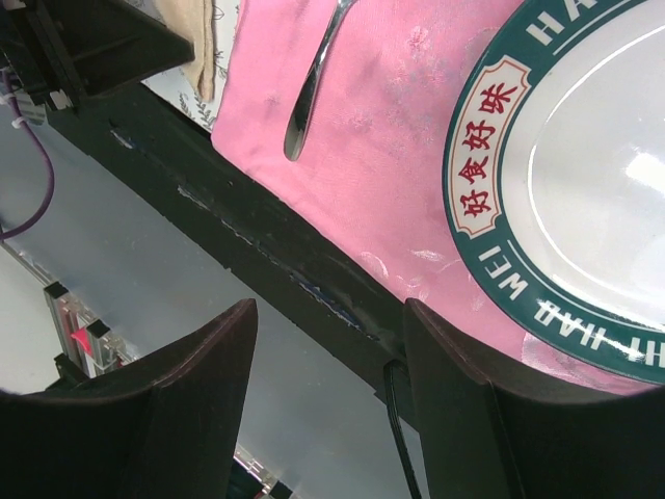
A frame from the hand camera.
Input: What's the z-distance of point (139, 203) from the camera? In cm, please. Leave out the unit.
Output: 42.7
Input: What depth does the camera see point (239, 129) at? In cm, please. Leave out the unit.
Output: 27.7
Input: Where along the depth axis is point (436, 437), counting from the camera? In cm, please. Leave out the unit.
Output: 10.0
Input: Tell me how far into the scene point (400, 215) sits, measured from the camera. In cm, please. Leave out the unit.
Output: 25.5
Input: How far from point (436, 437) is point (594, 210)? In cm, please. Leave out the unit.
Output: 15.0
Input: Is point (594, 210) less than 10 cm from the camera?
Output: No
